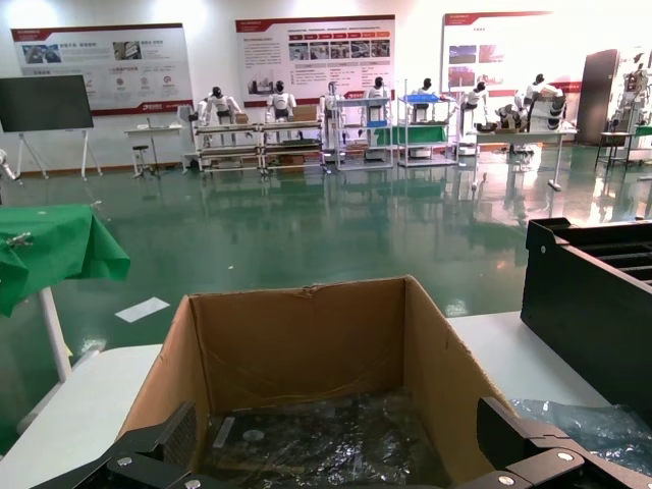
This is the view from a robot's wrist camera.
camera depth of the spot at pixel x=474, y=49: 617.4 centimeters
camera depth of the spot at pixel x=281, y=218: 394.4 centimeters
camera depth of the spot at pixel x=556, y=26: 624.5 centimeters
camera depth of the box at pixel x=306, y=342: 44.5 centimeters
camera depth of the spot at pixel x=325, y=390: 46.2 centimeters
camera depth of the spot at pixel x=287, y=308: 43.1 centimeters
